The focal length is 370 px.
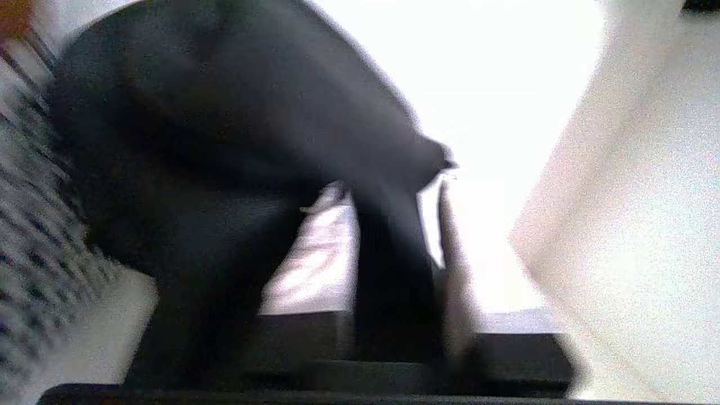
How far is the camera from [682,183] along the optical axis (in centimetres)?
48.7

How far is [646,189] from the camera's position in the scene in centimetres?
52.9

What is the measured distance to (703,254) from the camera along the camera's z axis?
0.462 m

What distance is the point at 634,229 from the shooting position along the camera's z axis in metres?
0.539

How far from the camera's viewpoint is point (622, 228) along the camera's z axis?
0.557 metres

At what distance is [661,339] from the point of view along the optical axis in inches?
19.93

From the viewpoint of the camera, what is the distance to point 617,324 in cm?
56.7
